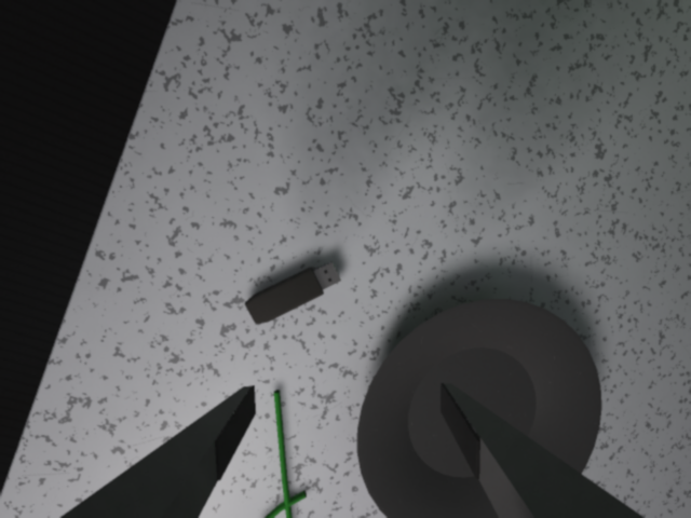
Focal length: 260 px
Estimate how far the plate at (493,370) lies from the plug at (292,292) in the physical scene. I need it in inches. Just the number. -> 5.4
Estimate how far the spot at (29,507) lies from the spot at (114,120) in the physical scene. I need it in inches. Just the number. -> 38.9
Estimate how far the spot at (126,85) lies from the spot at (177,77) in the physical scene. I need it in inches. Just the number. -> 37.6
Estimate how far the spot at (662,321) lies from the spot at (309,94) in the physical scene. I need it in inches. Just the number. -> 11.2
